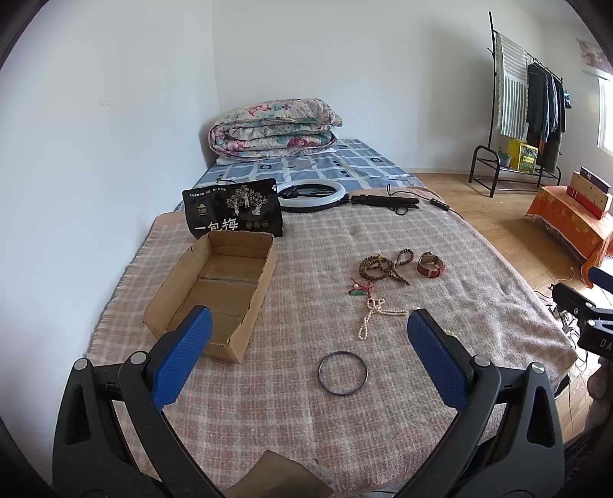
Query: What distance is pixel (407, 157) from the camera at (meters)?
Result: 1.831
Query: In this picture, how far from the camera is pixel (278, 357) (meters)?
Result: 0.317
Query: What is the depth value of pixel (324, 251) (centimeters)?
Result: 51.8
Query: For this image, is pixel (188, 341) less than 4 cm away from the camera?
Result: no
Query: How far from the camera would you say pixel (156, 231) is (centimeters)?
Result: 62.3
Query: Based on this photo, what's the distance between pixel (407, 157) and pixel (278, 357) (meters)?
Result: 1.981
